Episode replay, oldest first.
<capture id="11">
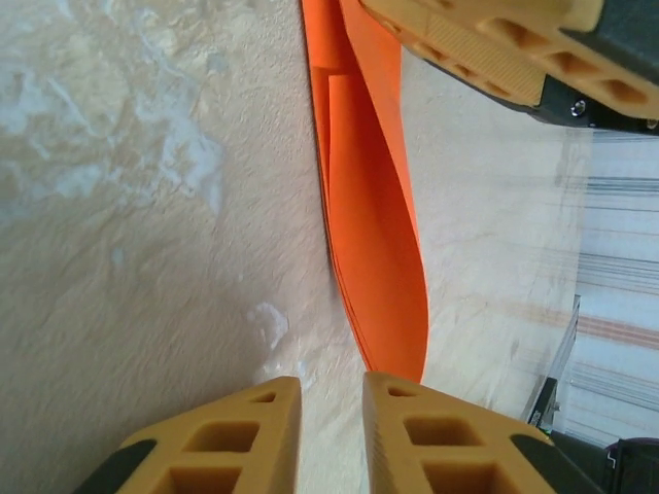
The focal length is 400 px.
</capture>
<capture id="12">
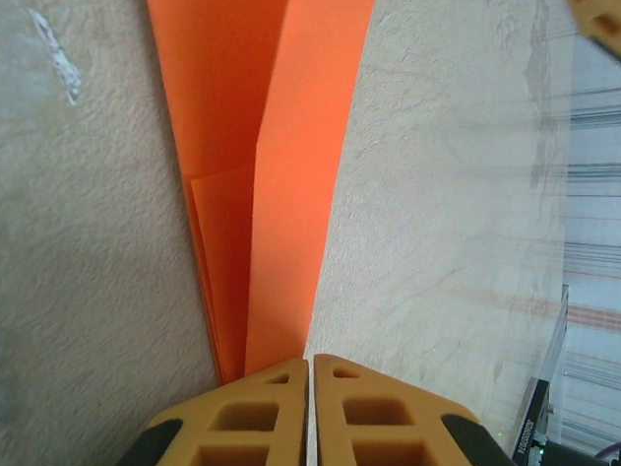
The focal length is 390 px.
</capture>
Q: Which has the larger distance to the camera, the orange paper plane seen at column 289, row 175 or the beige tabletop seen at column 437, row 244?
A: The beige tabletop
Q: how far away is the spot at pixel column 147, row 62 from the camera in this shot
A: 2.5 in
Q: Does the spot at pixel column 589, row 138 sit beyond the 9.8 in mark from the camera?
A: Yes
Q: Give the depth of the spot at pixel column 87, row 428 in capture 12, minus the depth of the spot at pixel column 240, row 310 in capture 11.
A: -1.1 in
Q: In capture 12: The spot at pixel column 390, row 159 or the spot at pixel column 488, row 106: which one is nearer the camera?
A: The spot at pixel column 390, row 159
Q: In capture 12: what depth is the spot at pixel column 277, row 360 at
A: 3.4 in
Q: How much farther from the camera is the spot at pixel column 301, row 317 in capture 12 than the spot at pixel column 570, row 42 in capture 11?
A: 1.2 in
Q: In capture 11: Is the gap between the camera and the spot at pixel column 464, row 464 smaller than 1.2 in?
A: No
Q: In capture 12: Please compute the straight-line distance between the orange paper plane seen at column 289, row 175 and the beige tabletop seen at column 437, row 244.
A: 4.3 in
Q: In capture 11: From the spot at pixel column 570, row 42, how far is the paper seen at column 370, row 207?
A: 2.4 in
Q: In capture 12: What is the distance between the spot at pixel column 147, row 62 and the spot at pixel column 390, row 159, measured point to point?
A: 3.4 in
